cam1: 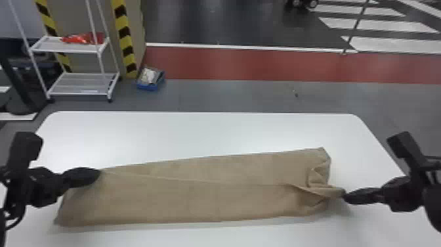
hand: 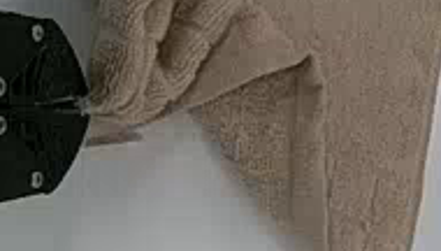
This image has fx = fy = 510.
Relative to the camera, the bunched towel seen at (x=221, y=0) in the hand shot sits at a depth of 23 centimetres.
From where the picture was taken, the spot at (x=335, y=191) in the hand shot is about 26 centimetres away.
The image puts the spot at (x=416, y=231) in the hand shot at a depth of 28 centimetres.
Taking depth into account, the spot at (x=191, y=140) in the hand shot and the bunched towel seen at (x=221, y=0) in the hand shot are 7 centimetres apart.
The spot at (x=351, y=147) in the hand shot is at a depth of 27 centimetres.
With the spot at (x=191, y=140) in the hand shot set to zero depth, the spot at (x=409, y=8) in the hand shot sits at 5 centimetres.
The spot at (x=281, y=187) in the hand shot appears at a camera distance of 25 centimetres.
